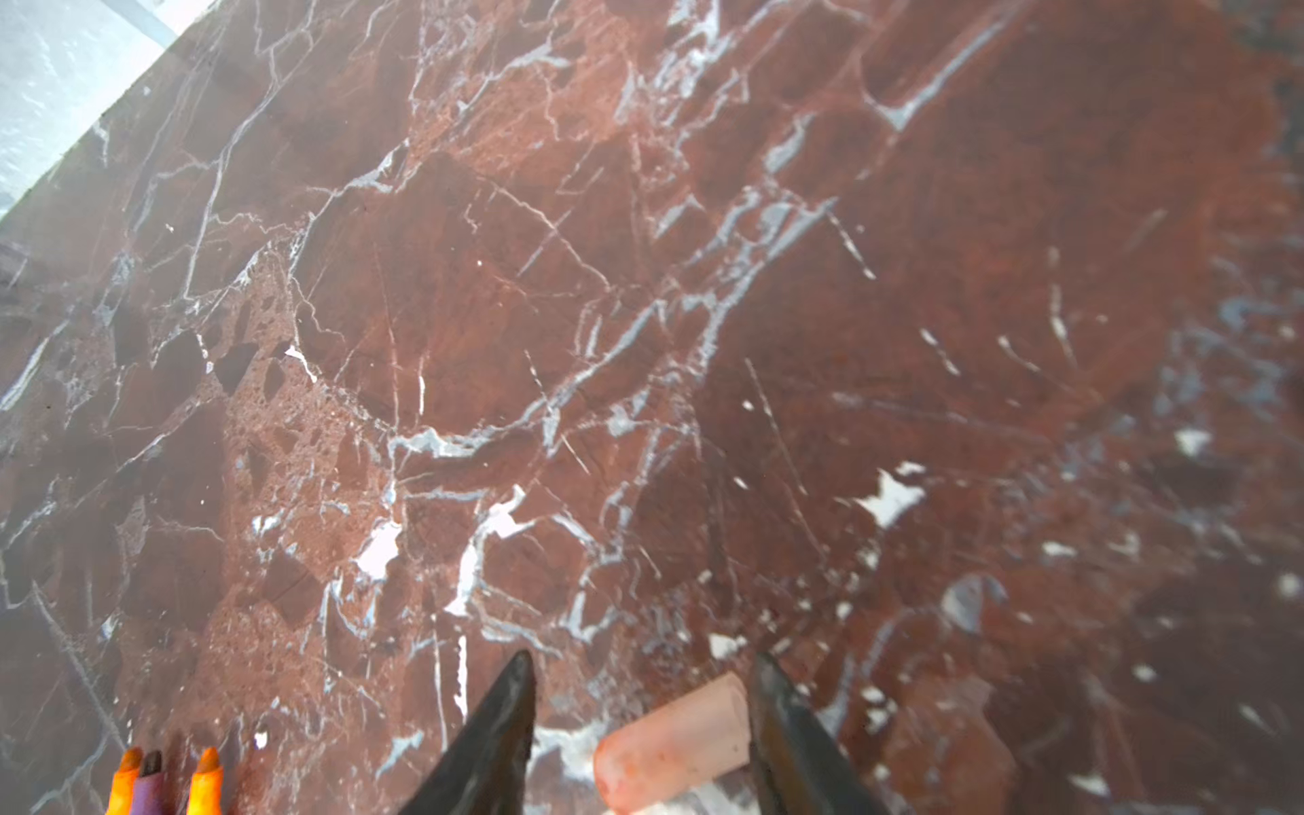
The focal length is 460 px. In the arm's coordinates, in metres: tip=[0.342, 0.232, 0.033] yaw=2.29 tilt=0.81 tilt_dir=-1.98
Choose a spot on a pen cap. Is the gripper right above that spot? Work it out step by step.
Pen cap: at (673, 740)
Going straight down, the gripper lands at: (667, 648)
Offset right in the picture ≈ 0.002 m
Offset up in the picture ≈ -0.018 m
Picture right, in the arm's axes = (cos(yaw), sin(yaw)) = (cos(2.29), sin(2.29)) = (-0.659, 0.752)
Picture up, in the arm's axes = (-sin(yaw), cos(yaw)) = (-0.752, -0.659)
Move = offset right * picture right + offset up * picture up = 0.002 * (-0.659, 0.752) + (-0.018) * (-0.752, -0.659) = (0.012, 0.013) m
Goal = tip + move = (0.342, 0.232) + (0.012, 0.013) = (0.354, 0.245) m
Distance to move = sqrt(0.012^2 + 0.013^2) = 0.018 m
Lined up (within 0.02 m)? 0.018 < 0.02, so yes
